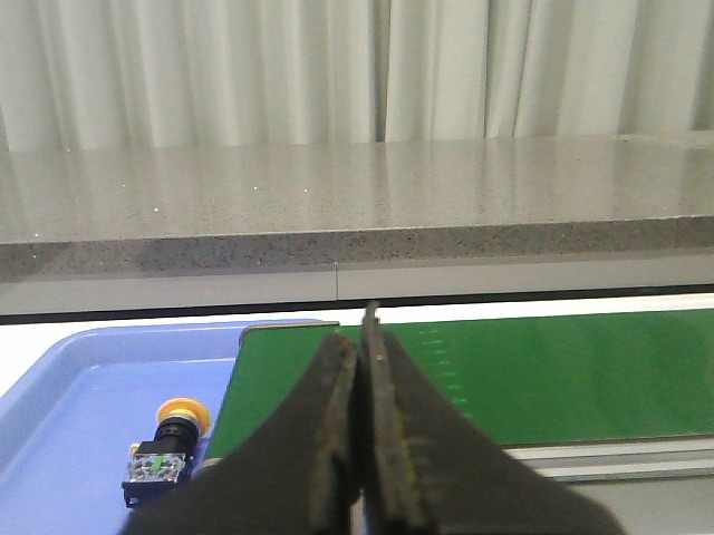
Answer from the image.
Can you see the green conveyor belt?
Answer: Yes
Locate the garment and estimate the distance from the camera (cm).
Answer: The camera can't see the garment from here.
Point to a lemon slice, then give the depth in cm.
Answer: I can't see the lemon slice here.
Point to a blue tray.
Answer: [79, 391]
